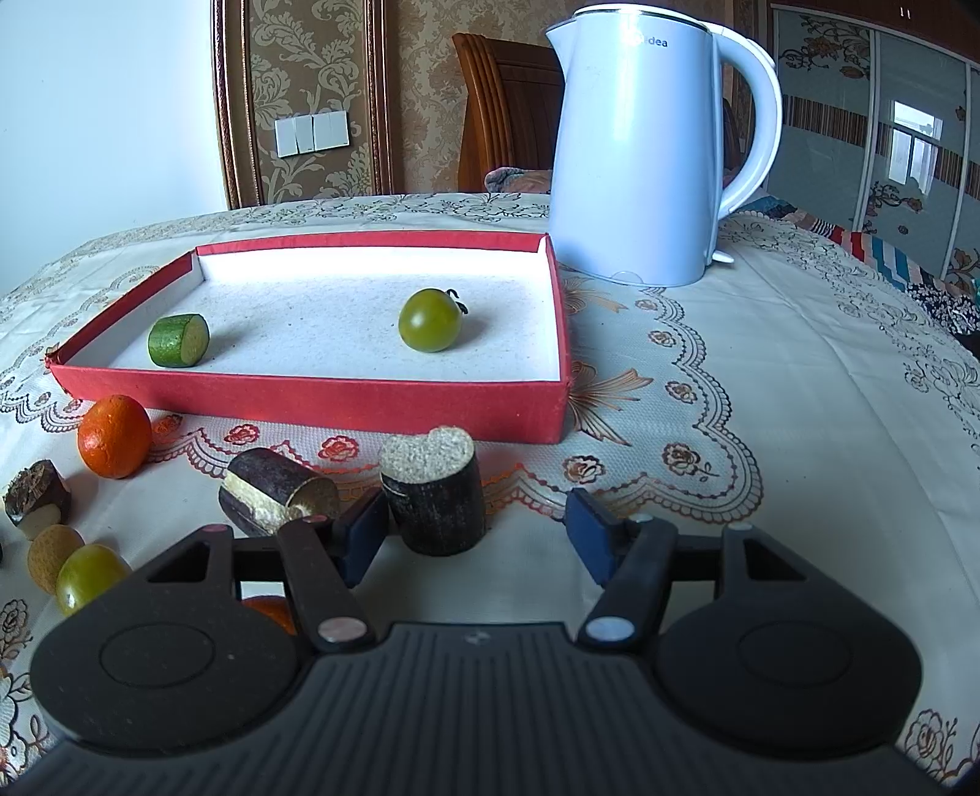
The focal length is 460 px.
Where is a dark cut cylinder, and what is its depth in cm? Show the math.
Pixel: (440, 515)
Endpoints: (388, 503), (480, 484)
Size in pixels = sqrt((480 - 388)^2 + (503 - 484)^2) = 94 px
Physical size ≈ 2.8 cm
Distance = focal length * physical size / size in pixels = 460 * 2.8 / 94 = 13.7 cm
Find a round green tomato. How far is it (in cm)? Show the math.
Pixel: (430, 321)
Endpoints: (416, 349), (445, 292)
Size in pixels = sqrt((445 - 416)^2 + (349 - 292)^2) = 64 px
Physical size ≈ 3.4 cm
Distance = focal length * physical size / size in pixels = 460 * 3.4 / 64 = 24.4 cm
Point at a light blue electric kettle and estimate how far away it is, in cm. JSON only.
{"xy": [641, 202], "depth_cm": 31.5}
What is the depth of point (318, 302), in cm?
31.0
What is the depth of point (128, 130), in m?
0.66
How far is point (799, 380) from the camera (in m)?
0.23
